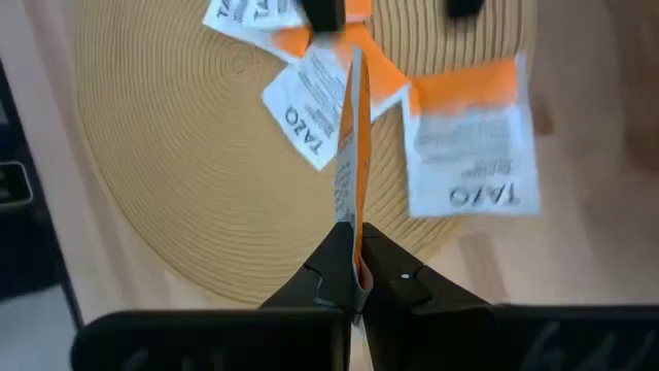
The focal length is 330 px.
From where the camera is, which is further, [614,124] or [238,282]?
[238,282]

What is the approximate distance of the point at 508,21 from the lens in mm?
174

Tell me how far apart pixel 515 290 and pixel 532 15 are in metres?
0.15

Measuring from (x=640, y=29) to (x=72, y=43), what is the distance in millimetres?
410

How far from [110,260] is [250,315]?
0.35 meters

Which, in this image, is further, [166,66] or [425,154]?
[166,66]

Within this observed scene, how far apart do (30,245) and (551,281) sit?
47.0cm

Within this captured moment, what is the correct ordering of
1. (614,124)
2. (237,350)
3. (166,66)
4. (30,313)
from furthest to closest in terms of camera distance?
(30,313)
(166,66)
(614,124)
(237,350)

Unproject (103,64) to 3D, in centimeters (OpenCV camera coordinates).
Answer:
(-19.4, -10.5, 29.0)

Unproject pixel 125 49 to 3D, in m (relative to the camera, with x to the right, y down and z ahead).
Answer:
(-0.168, -0.112, 0.278)

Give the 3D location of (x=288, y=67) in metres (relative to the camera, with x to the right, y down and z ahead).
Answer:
(-0.025, -0.076, 0.219)

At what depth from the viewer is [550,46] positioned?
16.9 centimetres

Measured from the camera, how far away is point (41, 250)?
1.168 feet

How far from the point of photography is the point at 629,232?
0.17m

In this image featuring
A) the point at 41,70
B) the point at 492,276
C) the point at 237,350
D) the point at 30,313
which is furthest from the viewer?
the point at 30,313

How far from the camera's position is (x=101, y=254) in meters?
0.33

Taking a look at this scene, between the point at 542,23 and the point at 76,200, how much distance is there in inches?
15.89

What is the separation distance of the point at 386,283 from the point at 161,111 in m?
0.26

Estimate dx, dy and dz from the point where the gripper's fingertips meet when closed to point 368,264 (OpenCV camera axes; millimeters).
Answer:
(0, 2, -24)

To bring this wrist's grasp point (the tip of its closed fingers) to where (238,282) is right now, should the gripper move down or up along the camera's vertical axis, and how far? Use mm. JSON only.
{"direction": "down", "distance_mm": 58}

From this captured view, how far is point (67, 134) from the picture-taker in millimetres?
322

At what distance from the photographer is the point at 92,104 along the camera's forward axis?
30.2cm

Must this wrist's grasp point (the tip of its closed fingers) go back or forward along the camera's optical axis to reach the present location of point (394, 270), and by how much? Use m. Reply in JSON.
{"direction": "back", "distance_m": 0.036}

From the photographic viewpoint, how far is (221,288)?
0.887 ft

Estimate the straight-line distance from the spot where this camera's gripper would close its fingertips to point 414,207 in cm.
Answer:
9.8

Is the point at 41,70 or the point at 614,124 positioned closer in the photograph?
the point at 614,124

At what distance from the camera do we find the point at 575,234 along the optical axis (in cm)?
17.5
